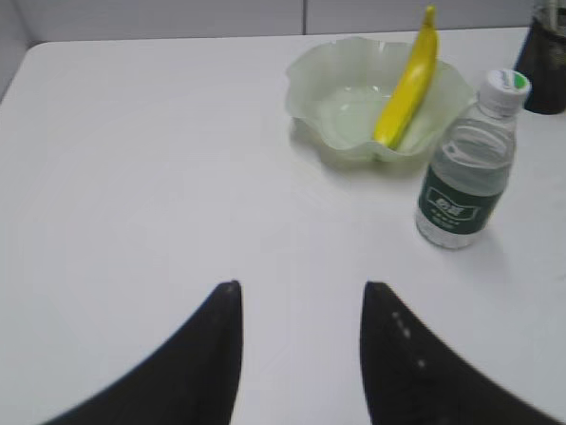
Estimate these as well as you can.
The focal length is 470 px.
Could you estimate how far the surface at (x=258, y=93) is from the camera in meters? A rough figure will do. ~0.60 metres
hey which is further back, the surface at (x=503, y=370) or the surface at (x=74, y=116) The surface at (x=74, y=116)
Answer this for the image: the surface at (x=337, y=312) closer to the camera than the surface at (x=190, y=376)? No
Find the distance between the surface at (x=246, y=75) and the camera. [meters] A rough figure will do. ~0.62 metres
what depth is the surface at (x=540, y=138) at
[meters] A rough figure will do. ~0.55 metres
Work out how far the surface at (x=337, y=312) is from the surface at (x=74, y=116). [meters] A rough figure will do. ~0.39 metres
